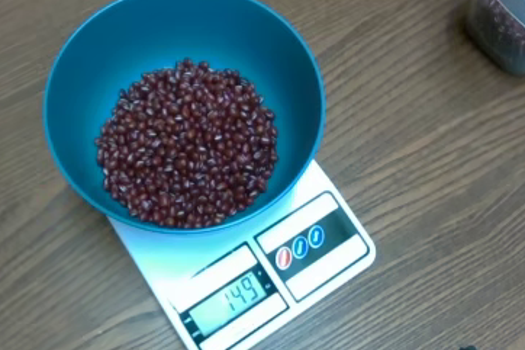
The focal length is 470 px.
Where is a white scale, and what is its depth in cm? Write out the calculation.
Position in the image: (237, 278)
Edge pixels: (159, 299), (333, 187)
Size in the image = √((333 − 159)² + (299 − 187)²) = 207 px
Real size ≈ 15.0 cm
Distance from the camera = focal length × real size / size in the image = 470 × 15.0 / 207 = 34.1 cm
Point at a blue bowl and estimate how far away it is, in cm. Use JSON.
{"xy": [197, 22], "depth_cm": 32.9}
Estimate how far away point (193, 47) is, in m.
0.345
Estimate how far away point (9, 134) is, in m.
0.387
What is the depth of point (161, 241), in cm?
33.5
